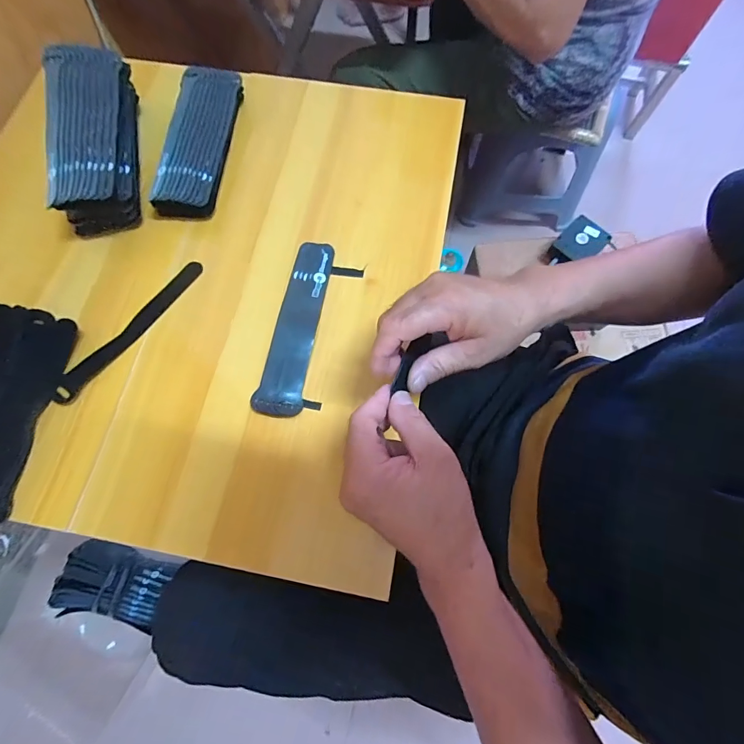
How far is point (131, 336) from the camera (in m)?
0.411
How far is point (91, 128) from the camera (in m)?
0.410
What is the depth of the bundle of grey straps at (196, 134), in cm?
47.4
